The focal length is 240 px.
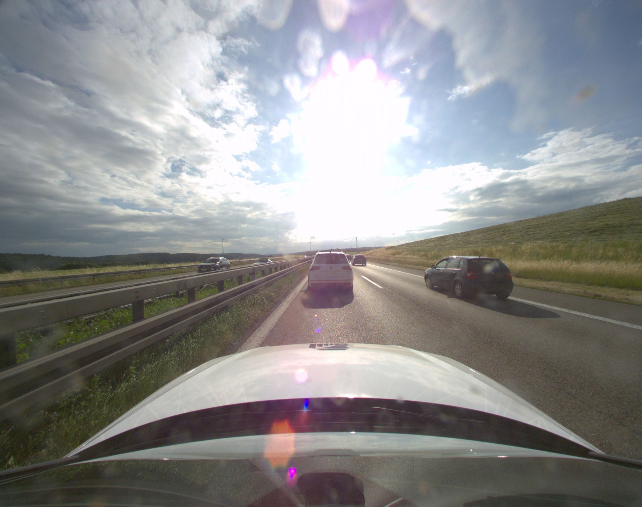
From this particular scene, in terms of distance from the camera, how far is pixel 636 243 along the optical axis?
2099 centimetres

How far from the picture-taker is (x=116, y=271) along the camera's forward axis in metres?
18.4

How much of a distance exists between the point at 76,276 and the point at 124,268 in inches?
168

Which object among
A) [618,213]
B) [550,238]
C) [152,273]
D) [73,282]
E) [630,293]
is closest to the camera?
[630,293]

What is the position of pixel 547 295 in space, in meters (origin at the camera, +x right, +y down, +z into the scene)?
(8.09, 1.56, 8.77)

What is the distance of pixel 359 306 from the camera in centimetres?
703

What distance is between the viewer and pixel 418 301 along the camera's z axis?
24.6 ft

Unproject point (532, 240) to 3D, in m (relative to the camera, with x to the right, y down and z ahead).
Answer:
(35.58, -2.00, 41.37)

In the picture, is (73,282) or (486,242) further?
(486,242)

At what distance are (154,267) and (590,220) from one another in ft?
240

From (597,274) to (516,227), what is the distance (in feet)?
248

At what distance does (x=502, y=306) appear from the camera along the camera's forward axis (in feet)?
22.3

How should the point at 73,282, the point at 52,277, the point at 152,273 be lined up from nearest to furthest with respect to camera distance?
the point at 52,277, the point at 73,282, the point at 152,273

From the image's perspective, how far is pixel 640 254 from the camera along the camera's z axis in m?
18.0

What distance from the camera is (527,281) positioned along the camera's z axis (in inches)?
528

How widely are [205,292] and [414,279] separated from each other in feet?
37.6

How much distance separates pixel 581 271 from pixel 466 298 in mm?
10212

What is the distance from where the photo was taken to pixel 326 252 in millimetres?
9501

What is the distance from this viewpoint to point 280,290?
937cm

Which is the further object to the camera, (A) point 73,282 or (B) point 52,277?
(A) point 73,282

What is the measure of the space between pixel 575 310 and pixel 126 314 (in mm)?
10268

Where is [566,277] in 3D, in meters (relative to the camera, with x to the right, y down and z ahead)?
(12.60, 1.30, 12.55)
